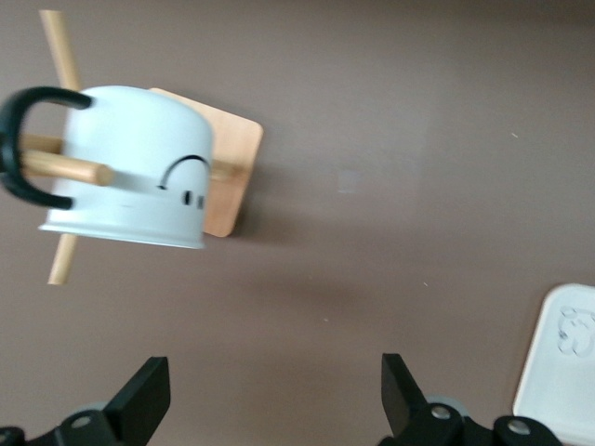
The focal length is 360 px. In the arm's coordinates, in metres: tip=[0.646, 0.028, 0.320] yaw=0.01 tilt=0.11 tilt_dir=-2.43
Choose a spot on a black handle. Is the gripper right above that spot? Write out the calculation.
Black handle: at (15, 111)
Where the gripper would land: (313, 234)
Gap right in the image ≈ -0.127 m
Gap up in the image ≈ 0.118 m
Image right, in the arm's axes = (cos(yaw), sin(yaw)) = (cos(0.01), sin(0.01)) = (1.000, 0.010)
Image up, in the arm's axes = (-sin(yaw), cos(yaw)) = (-0.010, 1.000)
Move = gap right · image right + gap up · image up = -0.127 · (1.000, 0.010) + 0.118 · (-0.010, 1.000) = (-0.128, 0.117) m
Target = tip + move = (0.646, 0.028) + (-0.128, 0.117) = (0.518, 0.145) m
Distance to move = √((-0.128)² + 0.117²) = 0.173 m
Lined up (within 0.02 m)? 0.173 ≥ 0.02, so no
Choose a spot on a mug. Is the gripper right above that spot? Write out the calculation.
Mug: at (150, 137)
Where the gripper would land: (313, 234)
Gap right in the image ≈ -0.076 m
Gap up in the image ≈ 0.107 m
Image right, in the arm's axes = (cos(yaw), sin(yaw)) = (cos(0.01), sin(0.01)) = (1.000, 0.010)
Image up, in the arm's axes = (-sin(yaw), cos(yaw)) = (-0.010, 1.000)
Move = gap right · image right + gap up · image up = -0.076 · (1.000, 0.010) + 0.107 · (-0.010, 1.000) = (-0.077, 0.106) m
Target = tip + move = (0.646, 0.028) + (-0.077, 0.106) = (0.569, 0.134) m
Distance to move = √((-0.077)² + 0.106²) = 0.131 m
Lined up (within 0.02 m)? 0.131 ≥ 0.02, so no
